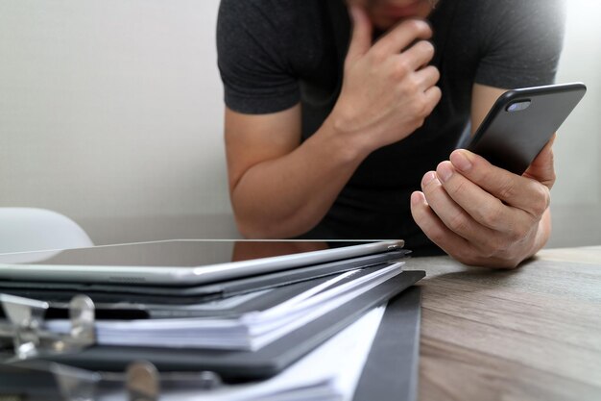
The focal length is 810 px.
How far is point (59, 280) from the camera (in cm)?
54.7
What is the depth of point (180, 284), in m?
0.503
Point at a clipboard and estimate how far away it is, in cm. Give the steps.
Position in the image: (242, 361)
Edge pixels: (43, 358), (423, 274)
Span in pixels = sqrt((423 - 43)^2 + (358 - 274)^2) = 389 px
True span ≈ 23.0 cm
Distance = focal length * true span / span in pixels = 810 * 23.0 / 389 = 47.9 cm
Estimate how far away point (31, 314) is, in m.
0.493
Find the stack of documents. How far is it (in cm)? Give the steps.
Position in the image: (242, 323)
Edge pixels: (49, 329), (400, 271)
Span in pixels = sqrt((400 - 49)^2 + (329 - 271)^2) = 356 px
True span ≈ 21.8 cm
Distance = focal length * true span / span in pixels = 810 * 21.8 / 356 = 49.6 cm
